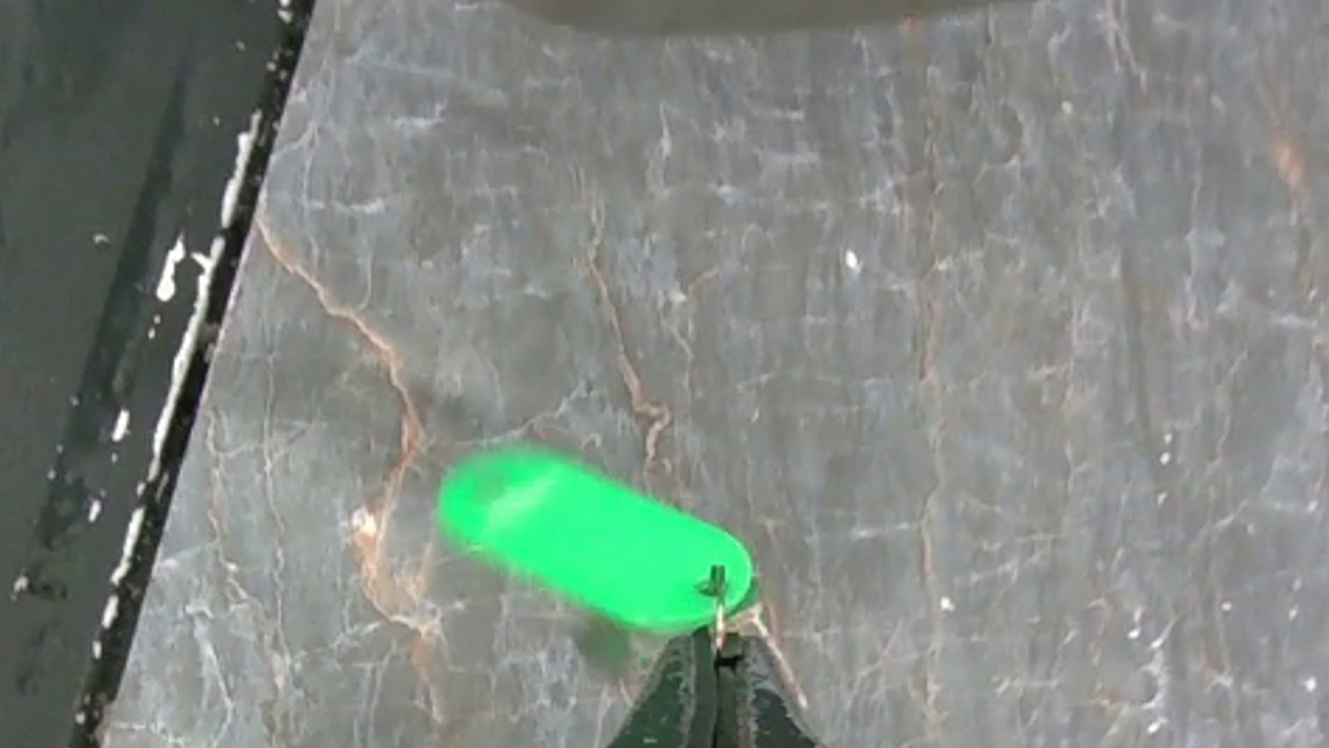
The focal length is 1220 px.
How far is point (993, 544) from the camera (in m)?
0.374
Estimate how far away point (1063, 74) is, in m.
0.405
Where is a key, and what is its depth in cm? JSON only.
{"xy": [591, 538], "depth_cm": 15.9}
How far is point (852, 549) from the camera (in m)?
0.351
